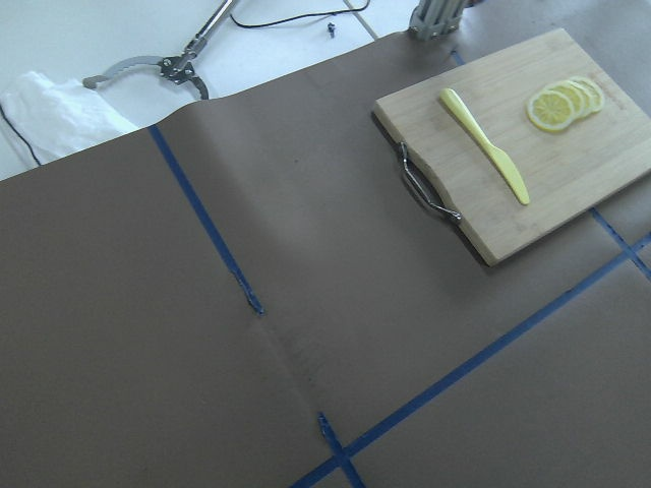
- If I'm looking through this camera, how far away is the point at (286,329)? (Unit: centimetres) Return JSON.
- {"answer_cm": 45.3}
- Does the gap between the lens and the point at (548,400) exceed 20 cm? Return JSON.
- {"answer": true}
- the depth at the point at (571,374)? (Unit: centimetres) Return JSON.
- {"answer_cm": 47.5}
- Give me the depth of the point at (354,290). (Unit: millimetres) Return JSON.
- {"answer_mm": 479}
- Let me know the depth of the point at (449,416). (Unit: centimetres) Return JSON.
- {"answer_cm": 44.1}
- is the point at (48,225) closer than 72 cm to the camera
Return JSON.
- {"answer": true}
